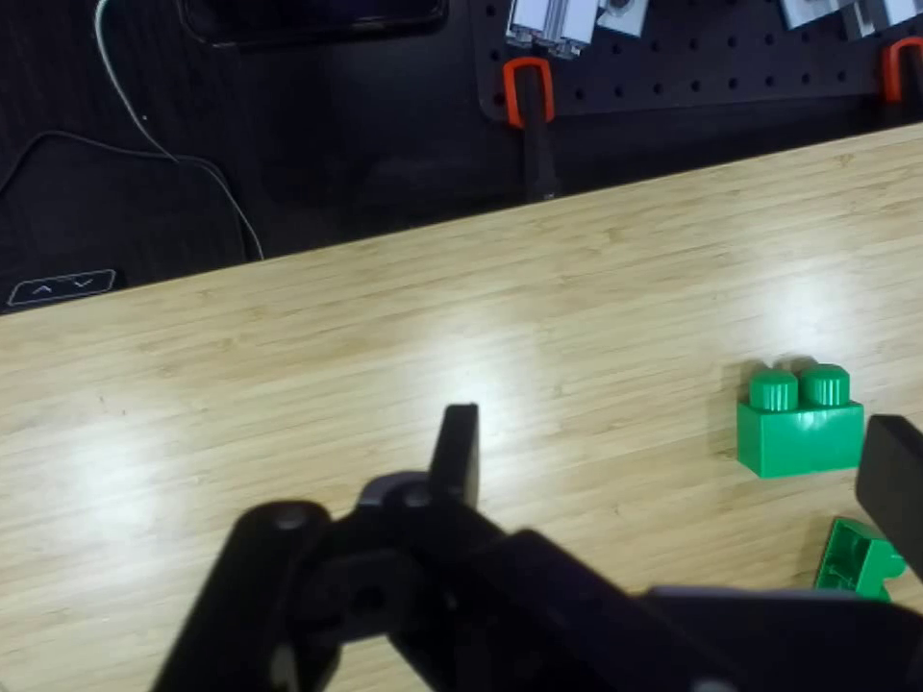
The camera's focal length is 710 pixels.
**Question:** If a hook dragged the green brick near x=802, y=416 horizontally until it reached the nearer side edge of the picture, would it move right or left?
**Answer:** right

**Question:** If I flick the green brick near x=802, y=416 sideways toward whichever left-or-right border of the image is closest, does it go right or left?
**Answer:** right

